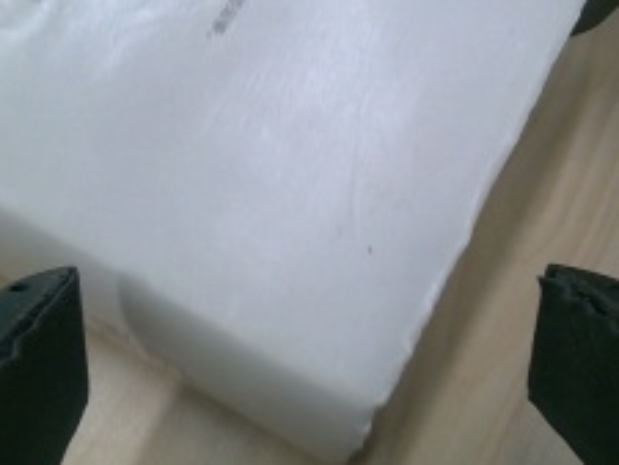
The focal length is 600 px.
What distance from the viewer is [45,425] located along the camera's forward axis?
76 millimetres

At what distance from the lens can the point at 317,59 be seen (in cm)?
12.9

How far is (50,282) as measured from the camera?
0.084m

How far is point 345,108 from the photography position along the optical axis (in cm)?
12.6

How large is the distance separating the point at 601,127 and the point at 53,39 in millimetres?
151

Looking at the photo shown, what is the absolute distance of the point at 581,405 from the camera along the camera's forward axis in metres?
0.084

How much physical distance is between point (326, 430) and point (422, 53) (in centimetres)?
8.0

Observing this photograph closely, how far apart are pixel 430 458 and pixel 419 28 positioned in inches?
3.66

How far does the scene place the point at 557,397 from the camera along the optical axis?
0.088 meters

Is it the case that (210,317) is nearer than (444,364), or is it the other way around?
(210,317)

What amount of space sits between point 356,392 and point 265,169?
0.047m

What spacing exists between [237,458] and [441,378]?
5.0 centimetres

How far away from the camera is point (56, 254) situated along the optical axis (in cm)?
11.7

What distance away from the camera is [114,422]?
0.127 meters

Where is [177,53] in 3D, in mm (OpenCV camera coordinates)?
(-29, -38, 128)

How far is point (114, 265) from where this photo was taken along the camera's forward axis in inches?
4.48

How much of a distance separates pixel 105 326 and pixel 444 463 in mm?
80

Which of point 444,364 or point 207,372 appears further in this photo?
point 444,364

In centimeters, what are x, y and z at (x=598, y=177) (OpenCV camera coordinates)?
(7.9, -1.5, 17.4)

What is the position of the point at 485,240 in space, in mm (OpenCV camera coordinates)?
(45, 2, 160)
